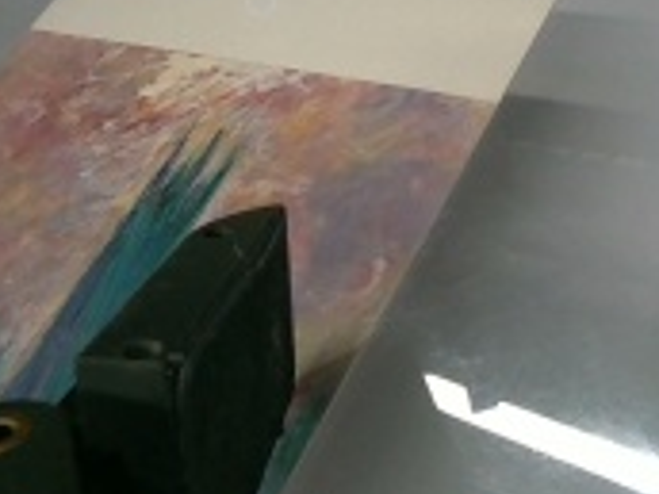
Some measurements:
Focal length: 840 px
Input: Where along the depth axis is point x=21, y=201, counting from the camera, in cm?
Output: approx. 16.4 centimetres
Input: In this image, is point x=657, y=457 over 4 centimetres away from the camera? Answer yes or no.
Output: yes
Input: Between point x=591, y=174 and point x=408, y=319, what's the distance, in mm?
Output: approx. 38 millimetres
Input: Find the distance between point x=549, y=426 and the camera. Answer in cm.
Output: approx. 10.4 centimetres
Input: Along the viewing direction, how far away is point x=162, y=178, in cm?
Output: approx. 14.6 centimetres
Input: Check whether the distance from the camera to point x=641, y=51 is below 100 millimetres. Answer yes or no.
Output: no
